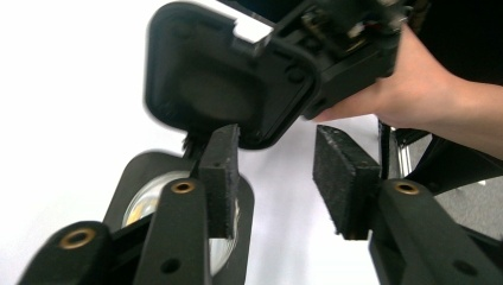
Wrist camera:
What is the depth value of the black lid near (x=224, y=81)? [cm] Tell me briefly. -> The range from the camera to the black lid near (x=224, y=81) is 11.6 cm.
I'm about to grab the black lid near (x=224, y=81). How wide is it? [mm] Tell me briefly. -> The width across the black lid near (x=224, y=81) works out to 73 mm.
